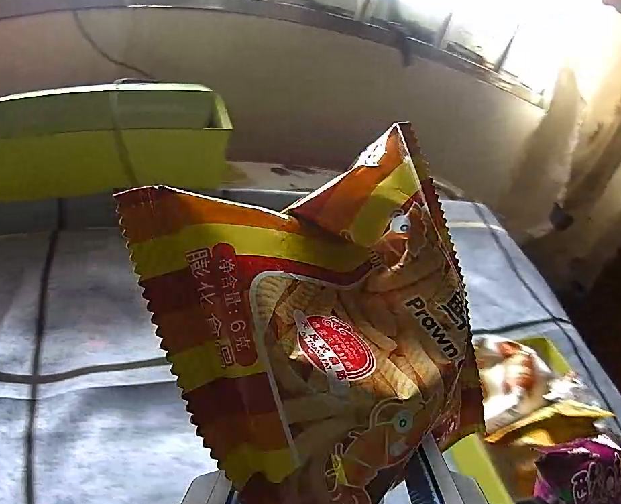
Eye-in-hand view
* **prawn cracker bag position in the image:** (307, 315)
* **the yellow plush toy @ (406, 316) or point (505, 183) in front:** yellow plush toy not visible
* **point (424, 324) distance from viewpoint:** 10.4 centimeters
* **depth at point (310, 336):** 9.1 centimeters
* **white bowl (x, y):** white bowl not visible
